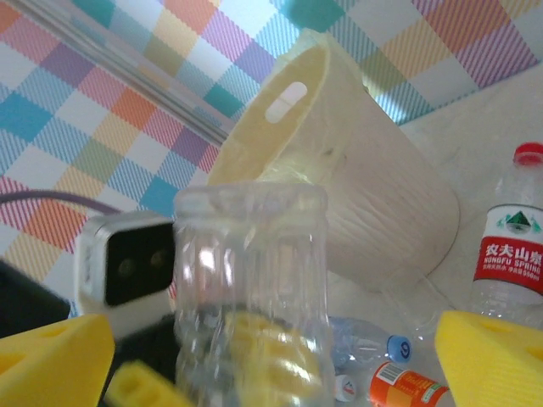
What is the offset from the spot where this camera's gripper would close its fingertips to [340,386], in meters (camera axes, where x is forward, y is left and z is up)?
(0.351, -0.097, -0.208)

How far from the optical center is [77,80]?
2.644 ft

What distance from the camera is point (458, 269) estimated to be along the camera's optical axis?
44.2 cm

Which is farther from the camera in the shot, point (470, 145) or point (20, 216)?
point (20, 216)

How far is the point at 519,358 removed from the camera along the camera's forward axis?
0.064m

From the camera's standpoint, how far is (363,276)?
1.561 ft

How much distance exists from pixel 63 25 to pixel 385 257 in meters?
0.896

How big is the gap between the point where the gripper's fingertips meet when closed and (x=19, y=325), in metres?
0.176

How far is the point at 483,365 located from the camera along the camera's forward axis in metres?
0.074

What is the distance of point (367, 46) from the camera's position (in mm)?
605

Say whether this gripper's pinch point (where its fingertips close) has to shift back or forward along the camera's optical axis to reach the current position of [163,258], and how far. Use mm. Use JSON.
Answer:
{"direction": "forward", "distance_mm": 85}

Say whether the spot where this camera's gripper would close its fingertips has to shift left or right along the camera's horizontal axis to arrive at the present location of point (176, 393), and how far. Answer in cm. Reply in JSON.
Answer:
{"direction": "left", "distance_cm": 3.8}

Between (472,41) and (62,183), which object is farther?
(62,183)

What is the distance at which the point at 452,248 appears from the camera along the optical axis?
0.465 metres

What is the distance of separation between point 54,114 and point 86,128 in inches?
2.80

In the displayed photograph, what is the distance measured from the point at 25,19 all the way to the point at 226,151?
634mm

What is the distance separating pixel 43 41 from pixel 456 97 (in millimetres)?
918

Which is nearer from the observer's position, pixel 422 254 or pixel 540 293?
pixel 540 293

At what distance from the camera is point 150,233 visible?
0.168m

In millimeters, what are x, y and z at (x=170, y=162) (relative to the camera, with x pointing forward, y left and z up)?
(897, 262, 114)

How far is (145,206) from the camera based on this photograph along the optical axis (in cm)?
83.5

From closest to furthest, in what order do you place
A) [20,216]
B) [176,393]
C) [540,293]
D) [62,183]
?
1. [176,393]
2. [540,293]
3. [20,216]
4. [62,183]

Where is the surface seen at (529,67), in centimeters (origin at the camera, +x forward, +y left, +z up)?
(53.4, -42.4, 22.2)

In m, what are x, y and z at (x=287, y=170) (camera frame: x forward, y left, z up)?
(0.338, -0.020, 0.035)

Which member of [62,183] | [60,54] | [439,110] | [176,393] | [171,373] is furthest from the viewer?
[60,54]

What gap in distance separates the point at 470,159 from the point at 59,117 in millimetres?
847

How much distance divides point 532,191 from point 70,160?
0.850 meters
